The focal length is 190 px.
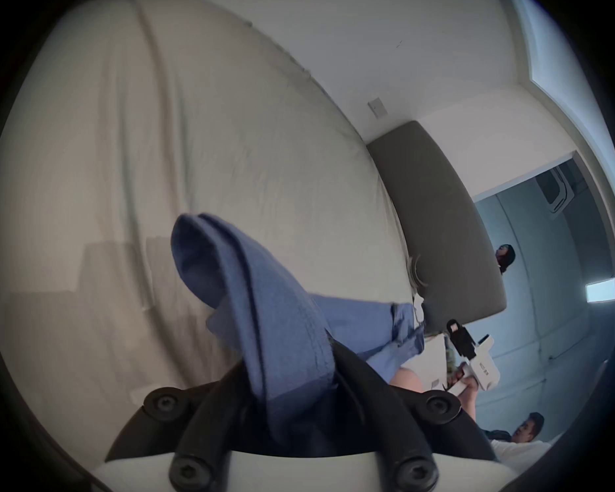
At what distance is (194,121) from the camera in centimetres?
16.2

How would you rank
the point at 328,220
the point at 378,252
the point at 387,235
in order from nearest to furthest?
the point at 328,220, the point at 378,252, the point at 387,235

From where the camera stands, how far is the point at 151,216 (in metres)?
0.112

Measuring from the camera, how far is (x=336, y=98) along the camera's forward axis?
1.041 metres

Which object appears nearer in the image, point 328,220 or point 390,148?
point 328,220

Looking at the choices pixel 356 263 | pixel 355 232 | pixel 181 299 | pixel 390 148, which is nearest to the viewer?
pixel 181 299

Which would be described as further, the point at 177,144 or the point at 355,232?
the point at 355,232

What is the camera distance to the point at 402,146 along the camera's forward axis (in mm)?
1170

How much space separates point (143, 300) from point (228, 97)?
11.95 inches

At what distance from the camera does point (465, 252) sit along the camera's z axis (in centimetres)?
77.0

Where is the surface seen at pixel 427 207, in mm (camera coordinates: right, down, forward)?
(726, -232, 971)

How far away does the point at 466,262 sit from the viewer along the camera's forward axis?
2.479 ft

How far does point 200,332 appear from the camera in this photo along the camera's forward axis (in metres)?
0.119

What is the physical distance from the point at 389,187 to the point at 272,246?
3.975 feet

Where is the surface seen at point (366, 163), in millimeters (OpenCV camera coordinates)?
(322, -450, 931)

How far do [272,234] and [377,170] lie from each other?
1284mm

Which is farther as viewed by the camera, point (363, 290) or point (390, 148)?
point (390, 148)

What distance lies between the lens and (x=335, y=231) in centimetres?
34.7

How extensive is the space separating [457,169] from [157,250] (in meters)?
1.463

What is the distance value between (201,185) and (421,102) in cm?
167.4

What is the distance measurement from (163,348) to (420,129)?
168.2cm

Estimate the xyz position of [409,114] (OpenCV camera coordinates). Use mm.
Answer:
(817, -1053, 1116)

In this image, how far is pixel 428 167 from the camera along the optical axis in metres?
1.001
